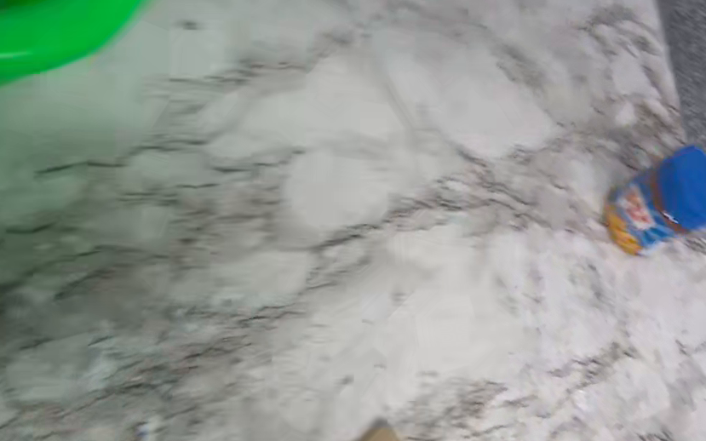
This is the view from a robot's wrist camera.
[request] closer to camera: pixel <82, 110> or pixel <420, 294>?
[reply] pixel <82, 110>
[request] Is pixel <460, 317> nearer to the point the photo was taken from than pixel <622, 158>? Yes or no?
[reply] yes
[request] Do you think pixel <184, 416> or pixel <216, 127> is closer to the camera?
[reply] pixel <184, 416>
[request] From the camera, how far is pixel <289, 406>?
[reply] 28.9 centimeters
